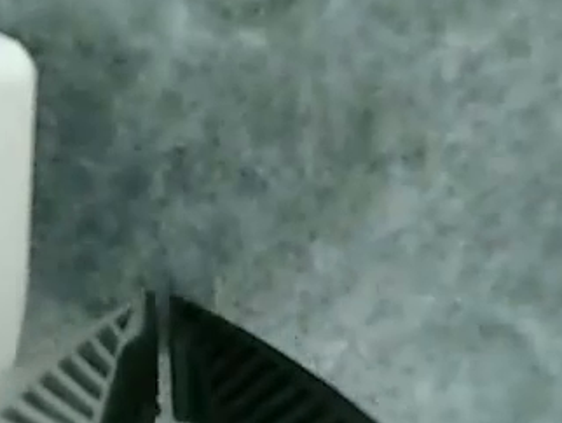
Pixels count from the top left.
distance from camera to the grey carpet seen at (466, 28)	0.108 metres
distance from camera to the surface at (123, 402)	0.101 metres
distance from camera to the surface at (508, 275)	0.124 metres
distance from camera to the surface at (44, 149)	0.109 metres
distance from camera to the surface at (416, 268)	0.122 metres
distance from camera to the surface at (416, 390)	0.131 metres
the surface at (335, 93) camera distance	0.110 metres
